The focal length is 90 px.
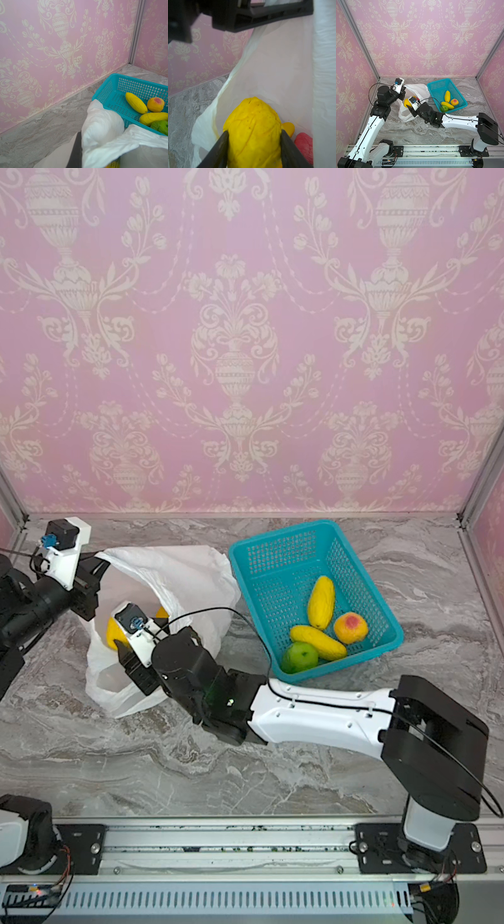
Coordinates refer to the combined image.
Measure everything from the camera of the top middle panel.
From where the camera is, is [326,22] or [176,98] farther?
[176,98]

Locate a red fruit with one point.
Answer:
[304, 147]

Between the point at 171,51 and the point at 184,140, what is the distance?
0.32m

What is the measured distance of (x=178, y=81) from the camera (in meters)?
0.46

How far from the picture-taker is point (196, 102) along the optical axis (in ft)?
1.29

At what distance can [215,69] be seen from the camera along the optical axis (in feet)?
1.85

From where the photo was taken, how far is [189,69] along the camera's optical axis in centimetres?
46.3

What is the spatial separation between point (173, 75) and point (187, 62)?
0.08 m

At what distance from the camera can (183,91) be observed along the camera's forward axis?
1.402ft

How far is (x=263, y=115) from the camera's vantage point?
0.08 m

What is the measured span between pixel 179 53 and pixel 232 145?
47.0cm

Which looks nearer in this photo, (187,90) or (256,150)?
(256,150)

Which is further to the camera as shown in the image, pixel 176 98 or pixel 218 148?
pixel 176 98

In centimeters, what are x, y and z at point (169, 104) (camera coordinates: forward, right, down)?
(37.6, -32.2, 7.6)

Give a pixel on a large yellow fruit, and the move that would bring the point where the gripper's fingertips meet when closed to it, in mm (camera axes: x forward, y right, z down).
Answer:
(254, 113), offset (-12, 0, -25)

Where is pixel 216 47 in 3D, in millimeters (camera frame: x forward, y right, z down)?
(499, -190, -180)

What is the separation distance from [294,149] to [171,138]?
37.2 cm

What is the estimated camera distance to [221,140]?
3.27 inches

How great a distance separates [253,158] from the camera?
0.226ft
